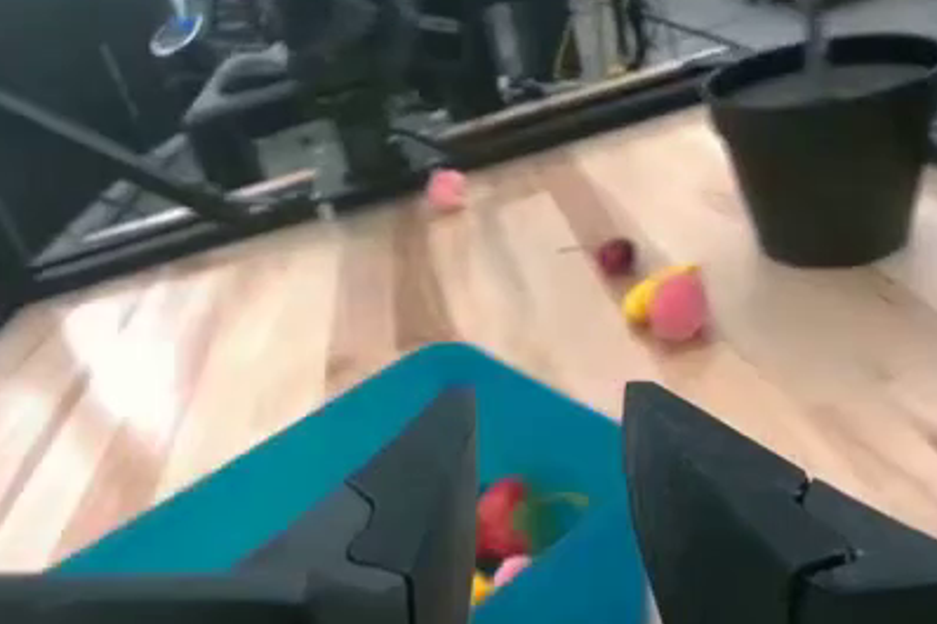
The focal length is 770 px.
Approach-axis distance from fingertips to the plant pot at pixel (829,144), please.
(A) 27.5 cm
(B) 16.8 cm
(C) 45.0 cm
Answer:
A
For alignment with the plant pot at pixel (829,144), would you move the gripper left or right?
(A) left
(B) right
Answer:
B
